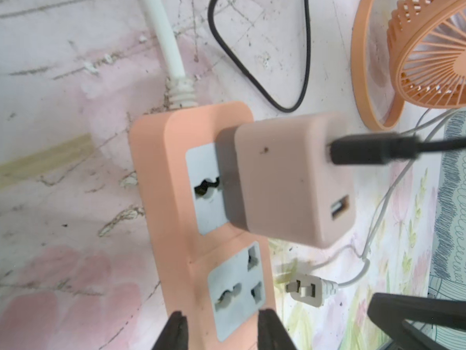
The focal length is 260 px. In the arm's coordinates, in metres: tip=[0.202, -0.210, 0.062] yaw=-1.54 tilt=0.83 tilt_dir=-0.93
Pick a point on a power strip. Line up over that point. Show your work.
Power strip: at (211, 258)
Spot straight below the gripper: (195, 306)
Error right in the image ≈ 0.008 m
Error up in the image ≈ 0.018 m
Image right, in the arm's axes = (cos(yaw), sin(yaw)) = (cos(-1.54), sin(-1.54)) = (0.031, -1.000)
Image up, in the arm's axes = (-sin(yaw), cos(yaw)) = (1.000, 0.031)
Move = error right * image right + error up * image up = 0.008 * (0.031, -1.000) + 0.018 * (1.000, 0.031) = (0.018, -0.007) m
Goal = tip + move = (0.202, -0.210) + (0.018, -0.007) = (0.220, -0.217) m
Distance to move = sqrt(0.018^2 + (-0.007)^2) = 0.019 m
Already lined up (within 0.02 m)? 0.019 < 0.02, so yes
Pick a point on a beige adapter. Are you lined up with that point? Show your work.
Beige adapter: at (289, 193)
Spot straight below the gripper: (195, 306)
Error right in the image ≈ 0.008 m
Error up in the image ≈ 0.046 m
Image right, in the arm's axes = (cos(yaw), sin(yaw)) = (cos(-1.54), sin(-1.54)) = (0.031, -1.000)
Image up, in the arm's axes = (-sin(yaw), cos(yaw)) = (1.000, 0.031)
Move = error right * image right + error up * image up = 0.008 * (0.031, -1.000) + 0.046 * (1.000, 0.031) = (0.046, -0.007) m
Goal = tip + move = (0.202, -0.210) + (0.046, -0.007) = (0.248, -0.217) m
Distance to move = sqrt(0.046^2 + (-0.007)^2) = 0.047 m
Lined up (within 0.02 m)? 0.047 >= 0.02, so no
